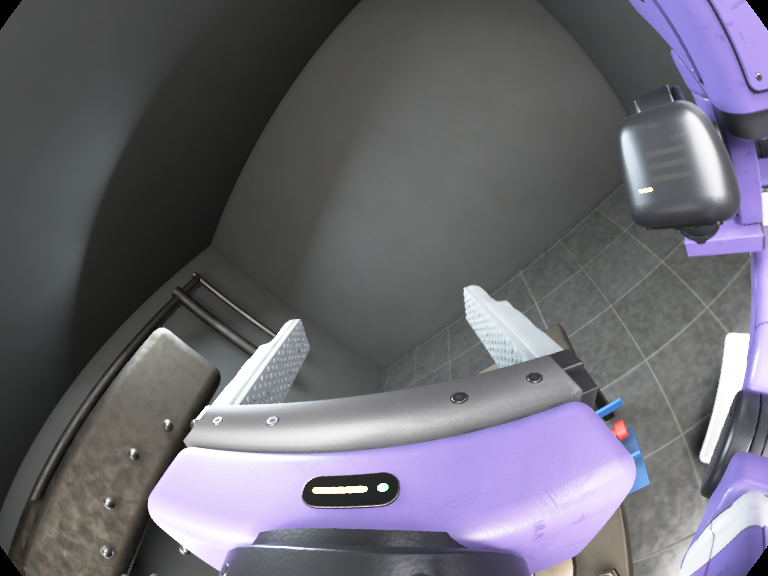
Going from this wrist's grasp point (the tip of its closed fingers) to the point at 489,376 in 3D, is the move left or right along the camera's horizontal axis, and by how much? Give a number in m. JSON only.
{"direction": "right", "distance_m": 0.029}

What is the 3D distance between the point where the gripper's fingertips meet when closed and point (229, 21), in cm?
142.1

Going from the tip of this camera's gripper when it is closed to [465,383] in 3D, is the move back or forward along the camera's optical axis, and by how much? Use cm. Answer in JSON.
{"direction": "back", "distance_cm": 11.6}

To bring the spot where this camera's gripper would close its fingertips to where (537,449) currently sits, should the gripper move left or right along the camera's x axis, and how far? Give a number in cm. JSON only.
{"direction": "right", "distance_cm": 2.9}

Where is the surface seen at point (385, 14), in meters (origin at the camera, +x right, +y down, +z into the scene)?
(0.011, -1.922, 1.286)

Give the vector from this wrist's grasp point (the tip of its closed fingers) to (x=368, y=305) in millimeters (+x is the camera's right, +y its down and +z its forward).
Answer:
(-153, 151, 2563)

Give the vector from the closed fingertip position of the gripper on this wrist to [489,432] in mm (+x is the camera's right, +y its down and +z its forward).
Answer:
(22, 9, -135)

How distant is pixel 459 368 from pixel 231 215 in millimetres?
2514

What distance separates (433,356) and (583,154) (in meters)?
2.246

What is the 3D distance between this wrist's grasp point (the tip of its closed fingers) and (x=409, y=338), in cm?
280.3

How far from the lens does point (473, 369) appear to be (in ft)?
6.650

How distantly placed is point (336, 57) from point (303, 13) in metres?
0.558

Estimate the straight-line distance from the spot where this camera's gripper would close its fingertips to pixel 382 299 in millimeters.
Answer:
2499

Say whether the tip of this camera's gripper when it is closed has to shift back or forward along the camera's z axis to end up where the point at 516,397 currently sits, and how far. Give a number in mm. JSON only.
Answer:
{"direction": "back", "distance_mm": 127}

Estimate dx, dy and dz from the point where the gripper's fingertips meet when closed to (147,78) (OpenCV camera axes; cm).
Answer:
(-89.3, -81.3, 37.4)

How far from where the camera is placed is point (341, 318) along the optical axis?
2.898 metres

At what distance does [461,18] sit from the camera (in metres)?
1.234

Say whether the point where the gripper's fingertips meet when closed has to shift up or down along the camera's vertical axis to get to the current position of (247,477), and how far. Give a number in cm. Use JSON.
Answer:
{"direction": "down", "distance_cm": 2.0}

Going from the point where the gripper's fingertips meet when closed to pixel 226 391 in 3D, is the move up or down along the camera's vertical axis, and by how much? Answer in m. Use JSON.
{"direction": "down", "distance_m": 0.024}

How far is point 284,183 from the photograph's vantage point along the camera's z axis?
2140 millimetres
